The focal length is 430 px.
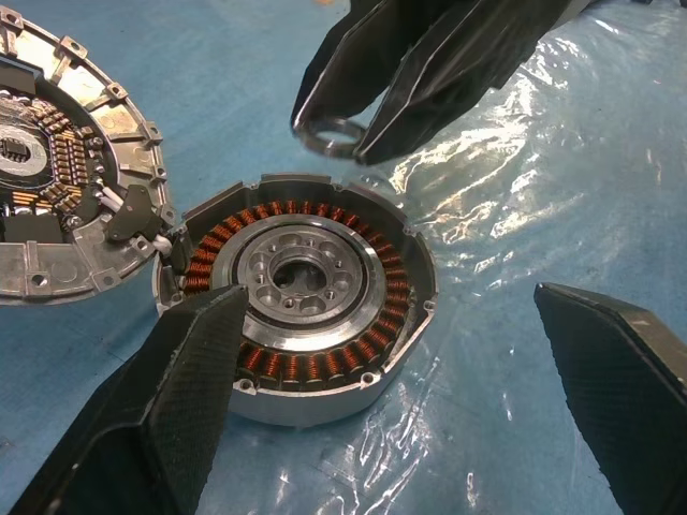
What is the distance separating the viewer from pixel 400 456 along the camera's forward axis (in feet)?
0.445

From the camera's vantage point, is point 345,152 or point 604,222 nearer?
point 345,152

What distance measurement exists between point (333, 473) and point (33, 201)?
0.117m

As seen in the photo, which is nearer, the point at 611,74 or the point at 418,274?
the point at 418,274

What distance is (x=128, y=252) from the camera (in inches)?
4.94

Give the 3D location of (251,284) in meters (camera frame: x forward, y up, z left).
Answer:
(0.135, -0.008, 0.030)

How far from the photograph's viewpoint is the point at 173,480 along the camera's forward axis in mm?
64

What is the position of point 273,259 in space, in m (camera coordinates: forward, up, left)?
(0.143, 0.001, 0.025)

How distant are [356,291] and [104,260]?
3.01 inches

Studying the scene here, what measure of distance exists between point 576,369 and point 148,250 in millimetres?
119

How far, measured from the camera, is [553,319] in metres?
0.091

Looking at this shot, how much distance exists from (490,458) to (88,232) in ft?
0.472

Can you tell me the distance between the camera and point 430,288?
14.3cm

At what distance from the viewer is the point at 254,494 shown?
122 millimetres

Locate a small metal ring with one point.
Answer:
(327,136)

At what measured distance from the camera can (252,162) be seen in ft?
0.729

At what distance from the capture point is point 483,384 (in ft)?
0.515

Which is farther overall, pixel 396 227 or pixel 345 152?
pixel 396 227
